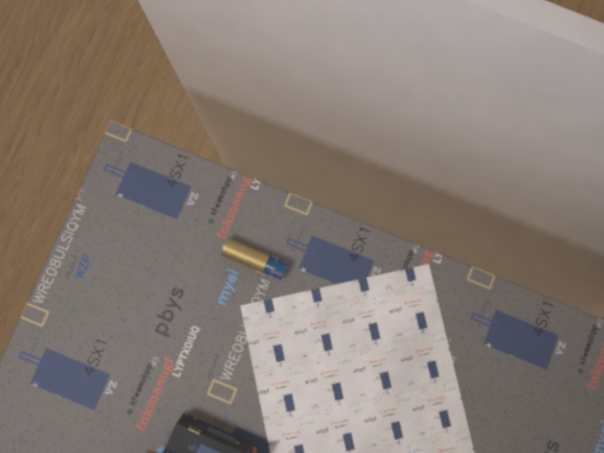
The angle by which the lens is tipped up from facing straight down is 5°.
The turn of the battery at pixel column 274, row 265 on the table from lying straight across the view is 23°.
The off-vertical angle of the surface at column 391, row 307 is 90°.
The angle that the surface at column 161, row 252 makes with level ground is 0°.
